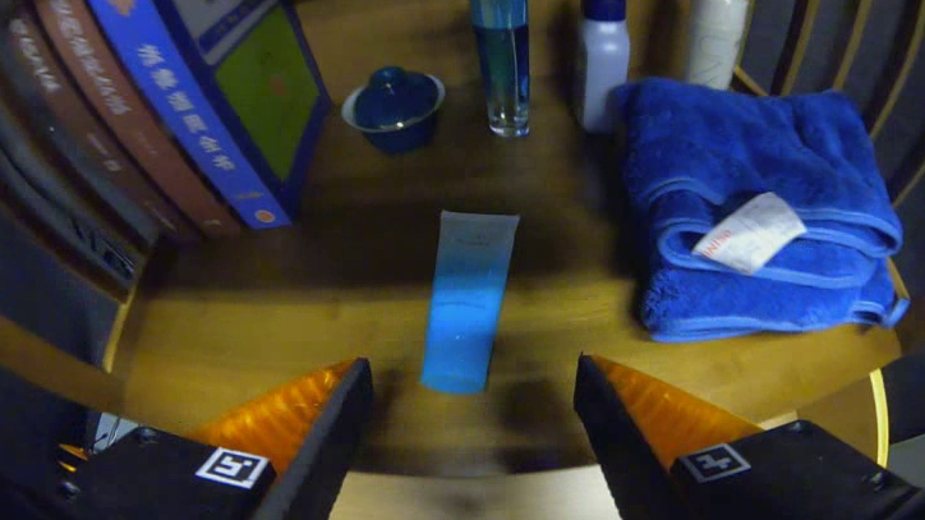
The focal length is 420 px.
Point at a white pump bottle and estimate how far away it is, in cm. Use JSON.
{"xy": [714, 10], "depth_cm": 22.0}
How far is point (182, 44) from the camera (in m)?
0.162
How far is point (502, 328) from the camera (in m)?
0.208
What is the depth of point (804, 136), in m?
0.184
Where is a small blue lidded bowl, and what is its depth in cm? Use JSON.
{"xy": [395, 107], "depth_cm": 27.6}
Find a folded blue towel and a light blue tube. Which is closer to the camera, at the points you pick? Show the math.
Folded blue towel: at (758, 207), depth ≈ 15.0 cm
Light blue tube: at (468, 303), depth ≈ 22.0 cm
Depths: 15.0 < 22.0
Answer: folded blue towel
